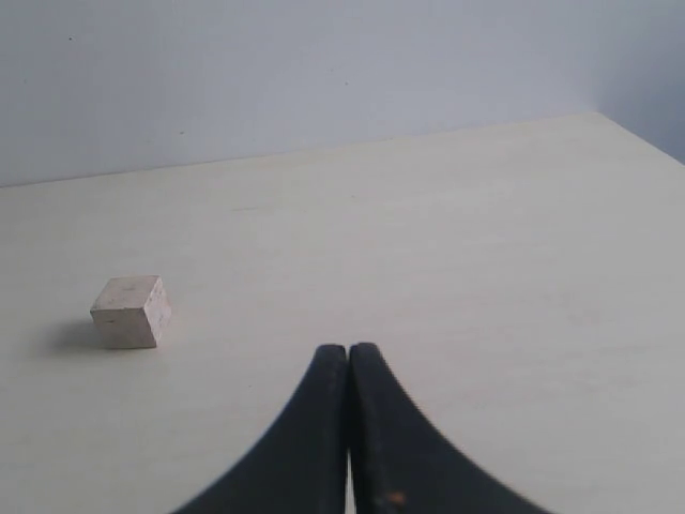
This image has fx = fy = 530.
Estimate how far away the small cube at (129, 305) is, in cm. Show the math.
True size ≈ 5.2 cm
Opposite edges: (128, 277), (132, 348)
Apparent size = sqrt((132 - 128)^2 + (348 - 277)^2) = 71 px
Depth = focal length * true size / apparent size = 530 * 5.2 / 71 = 38.8 cm
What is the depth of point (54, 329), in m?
0.419
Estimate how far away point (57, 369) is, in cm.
37.9
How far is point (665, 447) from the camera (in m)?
0.293
